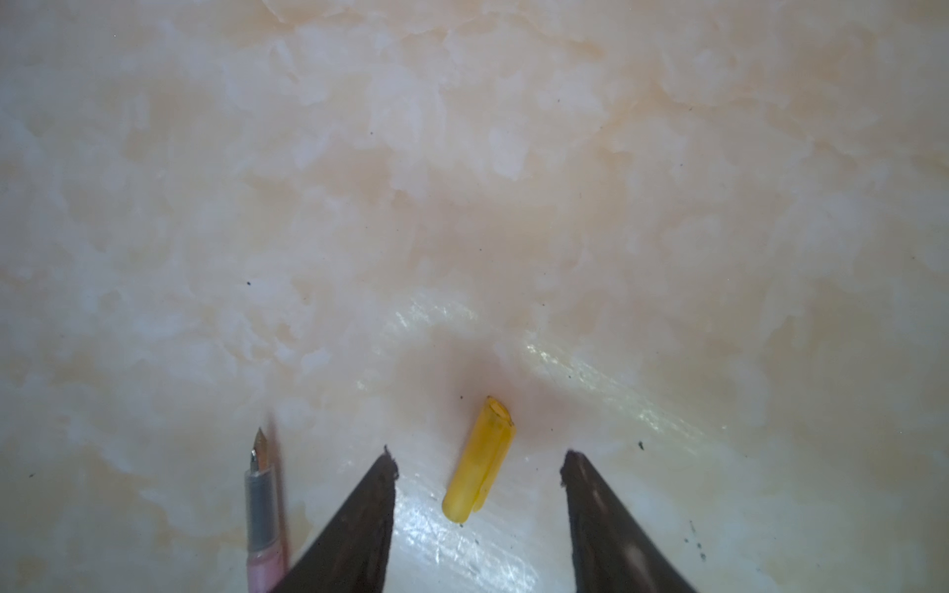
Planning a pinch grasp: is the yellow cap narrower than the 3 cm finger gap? Yes
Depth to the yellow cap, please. Its depth is about 12.8 cm.
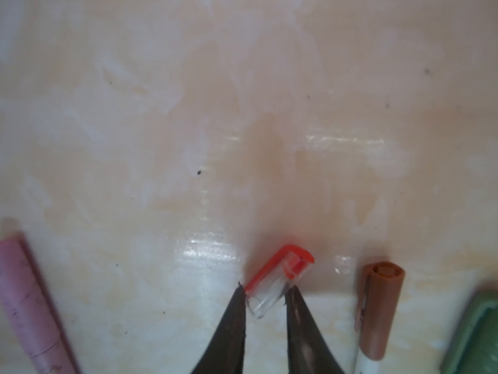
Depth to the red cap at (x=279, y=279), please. Its depth is about 8.8 cm.
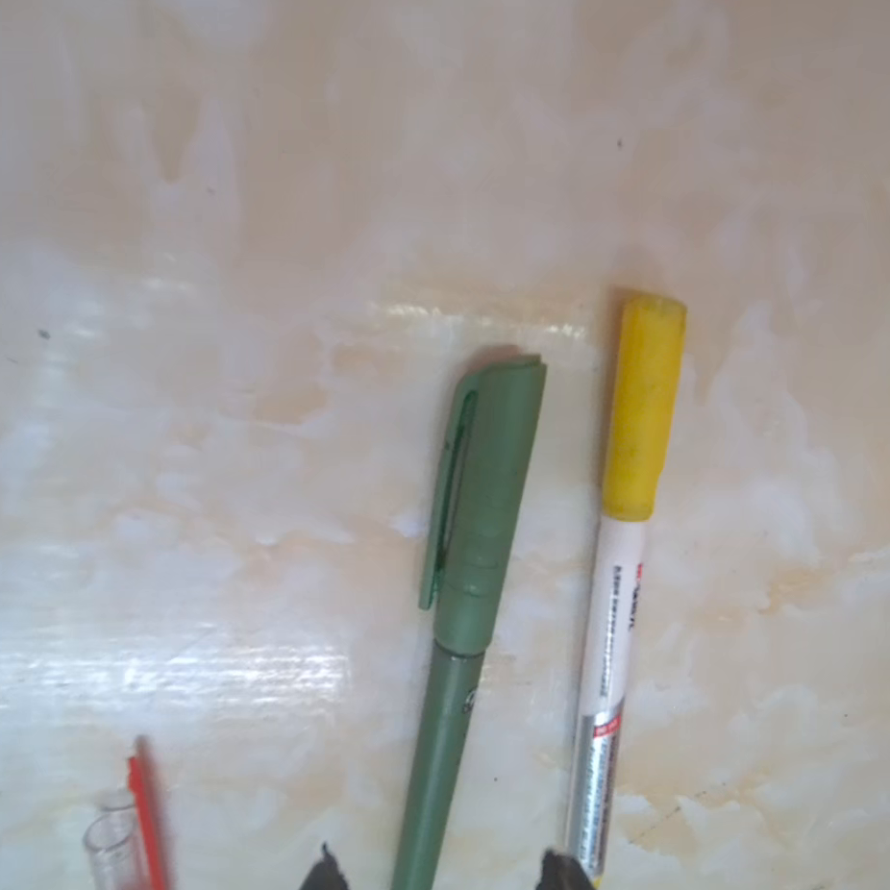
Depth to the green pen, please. Its depth is about 14.6 cm.
